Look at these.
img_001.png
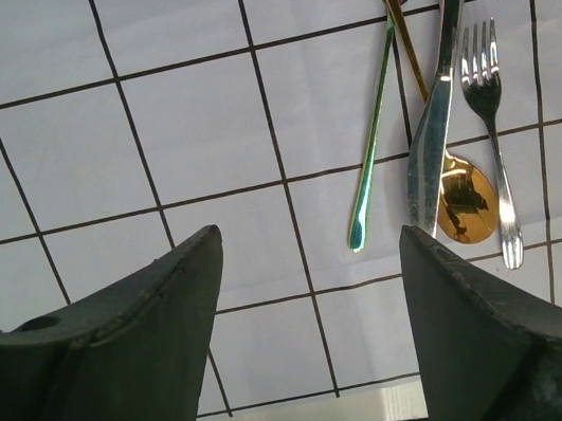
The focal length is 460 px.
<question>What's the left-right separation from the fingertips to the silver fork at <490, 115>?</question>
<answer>Right: 10.9cm.</answer>
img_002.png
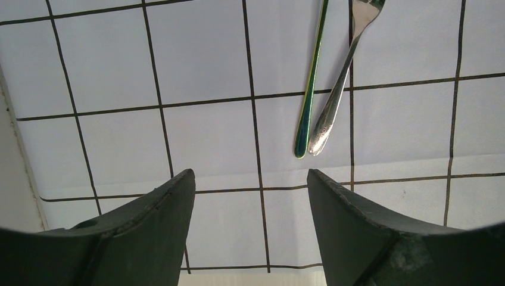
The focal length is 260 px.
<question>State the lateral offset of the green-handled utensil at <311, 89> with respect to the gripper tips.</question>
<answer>Right: 5.0cm.</answer>
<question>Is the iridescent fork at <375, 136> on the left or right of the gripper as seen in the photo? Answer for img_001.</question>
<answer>Right.</answer>
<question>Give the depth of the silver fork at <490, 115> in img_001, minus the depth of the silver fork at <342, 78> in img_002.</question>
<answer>6.8cm.</answer>
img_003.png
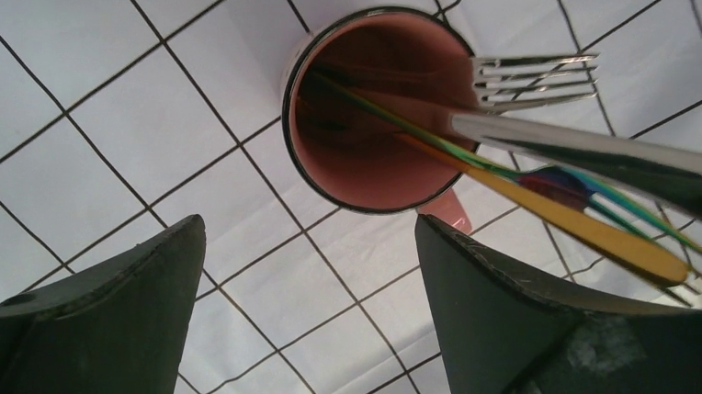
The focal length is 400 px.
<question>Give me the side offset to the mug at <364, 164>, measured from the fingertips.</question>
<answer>Right: 3.0cm.</answer>
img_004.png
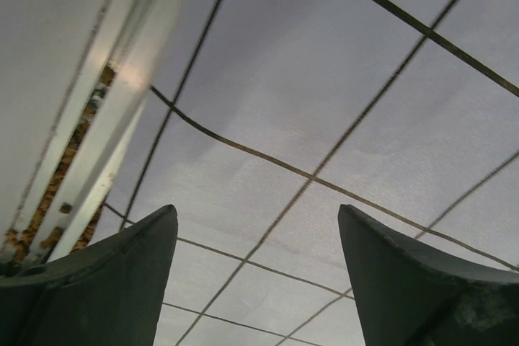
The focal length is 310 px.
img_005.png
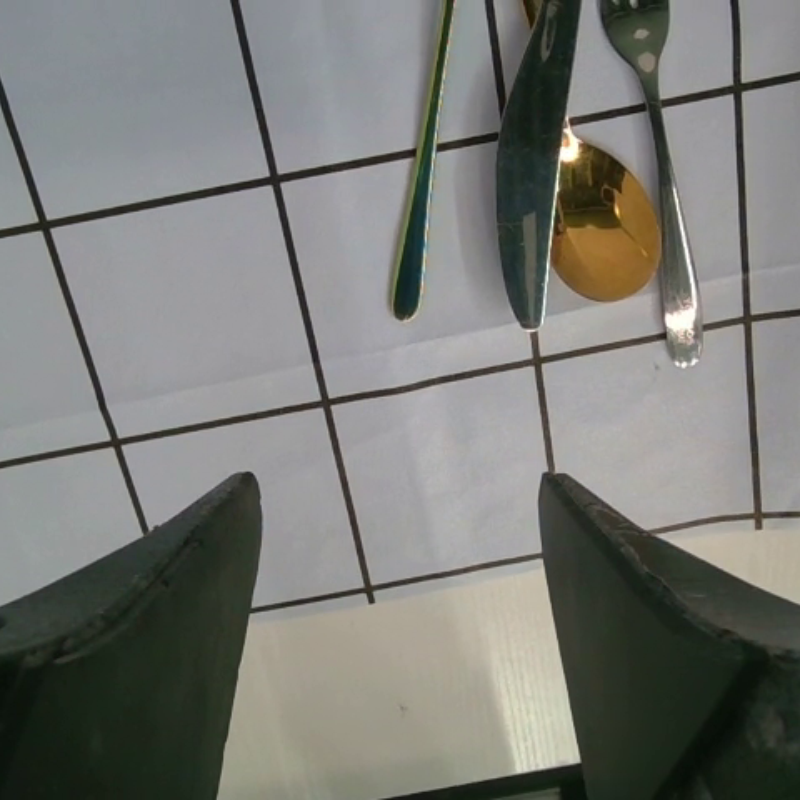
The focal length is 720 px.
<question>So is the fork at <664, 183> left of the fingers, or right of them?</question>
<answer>Right.</answer>
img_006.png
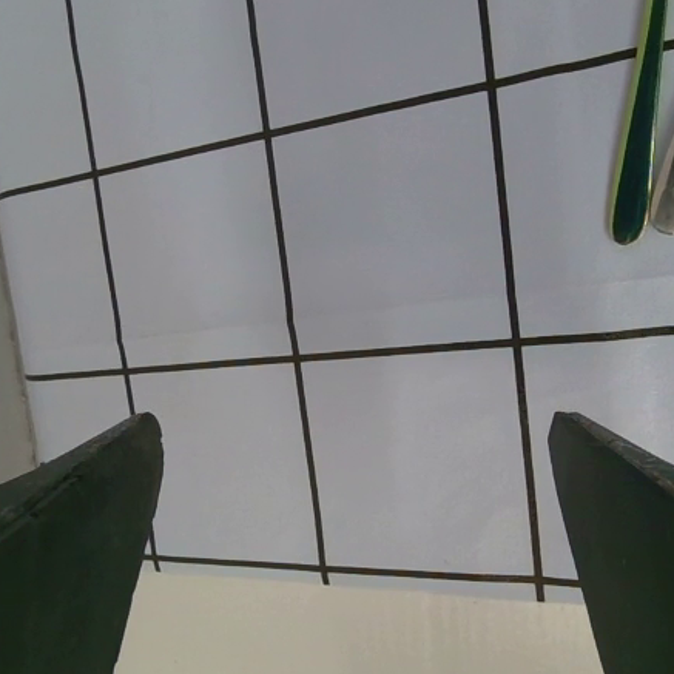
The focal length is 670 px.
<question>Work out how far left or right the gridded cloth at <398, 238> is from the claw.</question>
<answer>Right: 1.4cm.</answer>
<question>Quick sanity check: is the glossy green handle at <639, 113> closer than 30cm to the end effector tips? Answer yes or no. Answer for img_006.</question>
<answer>Yes.</answer>
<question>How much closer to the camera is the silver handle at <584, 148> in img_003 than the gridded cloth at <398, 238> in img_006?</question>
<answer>9.4cm.</answer>
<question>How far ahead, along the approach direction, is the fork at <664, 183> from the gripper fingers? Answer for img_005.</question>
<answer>14.0cm.</answer>
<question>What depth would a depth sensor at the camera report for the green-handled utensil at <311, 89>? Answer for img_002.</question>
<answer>21.2cm.</answer>
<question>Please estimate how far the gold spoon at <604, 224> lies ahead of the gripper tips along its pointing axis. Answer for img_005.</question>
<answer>11.9cm.</answer>
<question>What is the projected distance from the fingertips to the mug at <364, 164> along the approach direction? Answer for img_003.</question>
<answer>6.3cm.</answer>
